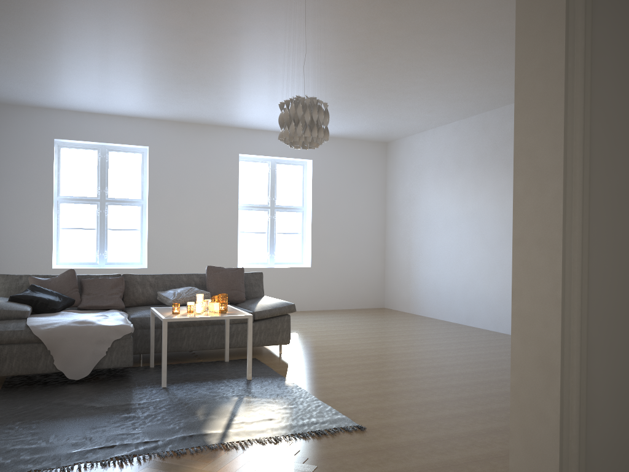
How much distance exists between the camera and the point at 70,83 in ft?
19.6

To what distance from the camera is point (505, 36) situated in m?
4.48

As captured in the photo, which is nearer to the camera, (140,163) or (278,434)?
(278,434)

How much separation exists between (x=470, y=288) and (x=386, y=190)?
262cm

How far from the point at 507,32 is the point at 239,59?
2.39 m

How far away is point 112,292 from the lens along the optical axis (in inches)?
203

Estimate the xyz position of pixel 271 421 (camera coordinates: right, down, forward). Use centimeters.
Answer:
(-25, 105, 321)

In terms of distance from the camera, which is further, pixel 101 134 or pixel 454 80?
pixel 101 134

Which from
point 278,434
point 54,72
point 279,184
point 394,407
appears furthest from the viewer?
point 279,184

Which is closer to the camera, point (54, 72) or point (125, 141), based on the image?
point (54, 72)

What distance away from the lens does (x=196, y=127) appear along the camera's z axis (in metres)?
7.94

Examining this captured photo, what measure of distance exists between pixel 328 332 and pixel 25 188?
14.2ft

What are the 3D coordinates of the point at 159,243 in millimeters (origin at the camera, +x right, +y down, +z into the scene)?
(-2202, -13, 7732)

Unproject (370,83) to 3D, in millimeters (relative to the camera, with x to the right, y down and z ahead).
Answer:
(595, -1725, 5826)

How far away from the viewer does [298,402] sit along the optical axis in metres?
3.62

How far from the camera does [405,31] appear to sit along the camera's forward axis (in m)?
4.41

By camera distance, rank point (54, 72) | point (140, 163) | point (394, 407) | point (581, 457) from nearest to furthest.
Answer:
point (581, 457) < point (394, 407) < point (54, 72) < point (140, 163)

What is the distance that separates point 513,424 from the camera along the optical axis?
1.27m

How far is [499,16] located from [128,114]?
5.14m

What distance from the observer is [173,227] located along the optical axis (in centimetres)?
781

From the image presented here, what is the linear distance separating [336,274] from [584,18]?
25.5 ft

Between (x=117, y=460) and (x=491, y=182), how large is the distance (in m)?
5.64

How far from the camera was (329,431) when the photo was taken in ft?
10.0
